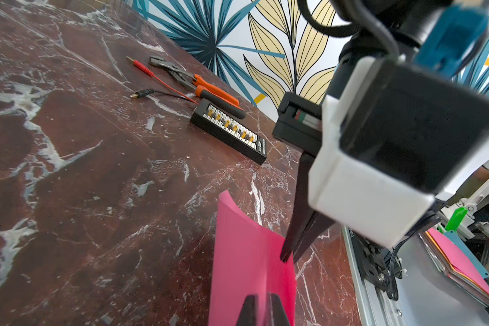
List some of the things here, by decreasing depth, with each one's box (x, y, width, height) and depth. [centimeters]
orange-handled pliers: [149, 56, 96, 63], 43.5 cm
black parallel charging board: [190, 99, 77, 66], 37.6 cm

